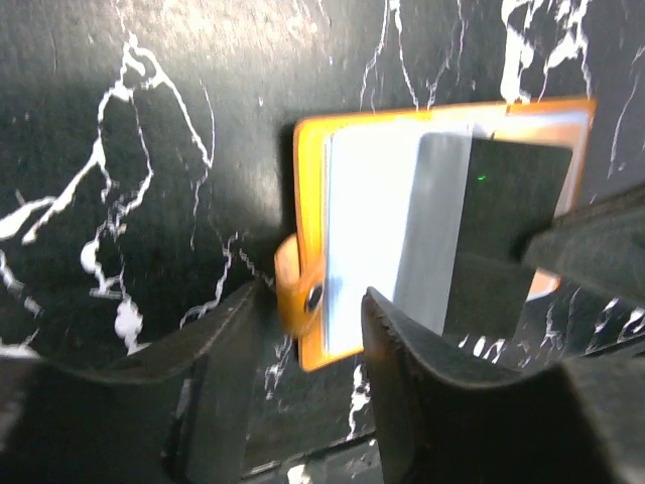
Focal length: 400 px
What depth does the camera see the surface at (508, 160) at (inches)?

5.6 in

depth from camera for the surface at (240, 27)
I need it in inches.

4.7 in

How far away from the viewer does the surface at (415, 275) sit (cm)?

16.7 cm

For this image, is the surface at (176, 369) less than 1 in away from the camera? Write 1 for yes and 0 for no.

0

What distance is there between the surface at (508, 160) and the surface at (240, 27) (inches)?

4.0 in

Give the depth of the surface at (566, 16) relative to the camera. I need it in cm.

17.1 cm

